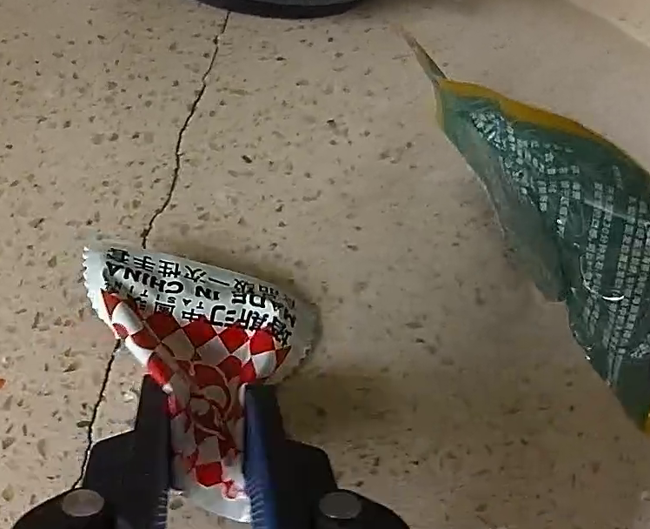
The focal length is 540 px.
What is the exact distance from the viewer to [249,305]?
0.413 ft

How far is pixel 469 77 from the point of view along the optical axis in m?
0.219

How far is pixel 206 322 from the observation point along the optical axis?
12.2cm

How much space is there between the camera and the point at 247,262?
5.90 inches
